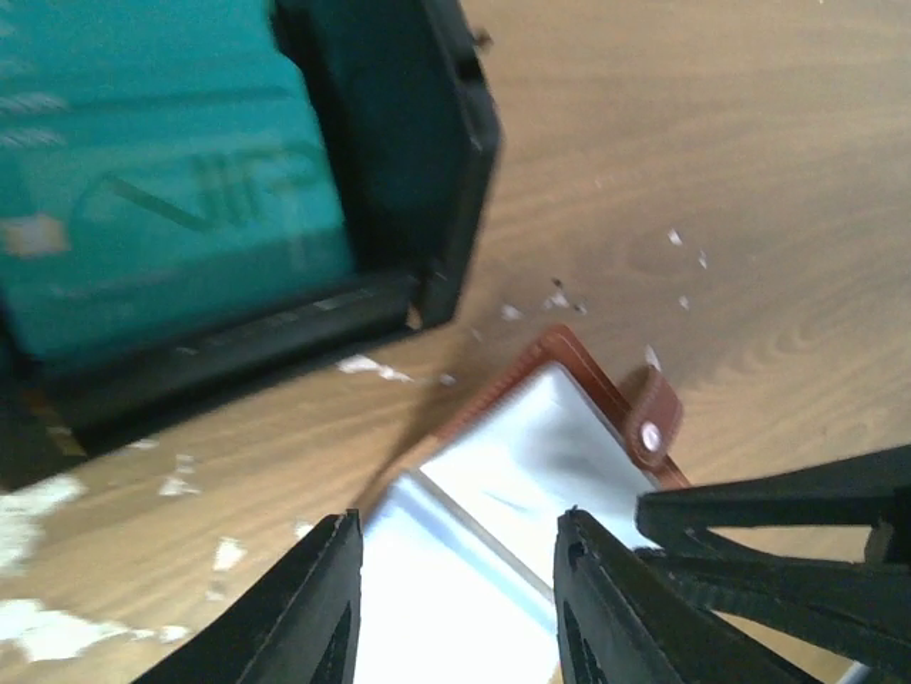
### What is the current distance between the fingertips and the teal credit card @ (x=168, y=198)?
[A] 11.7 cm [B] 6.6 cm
A

